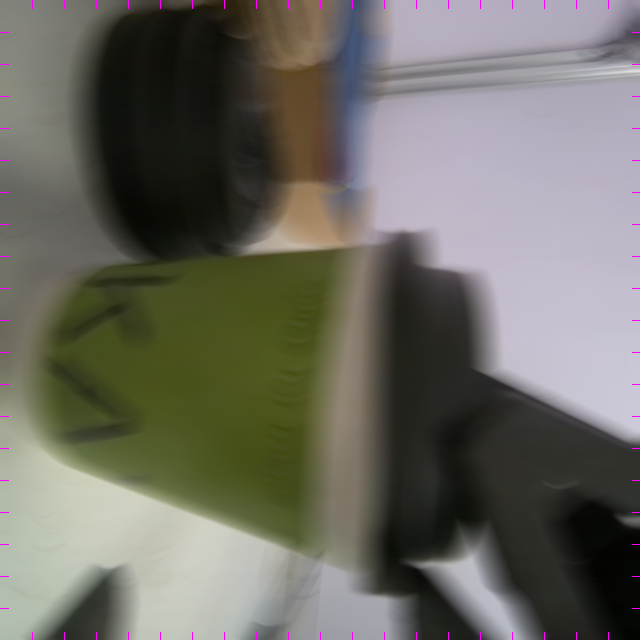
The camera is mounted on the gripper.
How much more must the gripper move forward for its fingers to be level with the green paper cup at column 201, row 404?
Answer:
Estimated 1.6 cm.
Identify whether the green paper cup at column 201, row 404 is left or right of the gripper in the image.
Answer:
I'd say left.
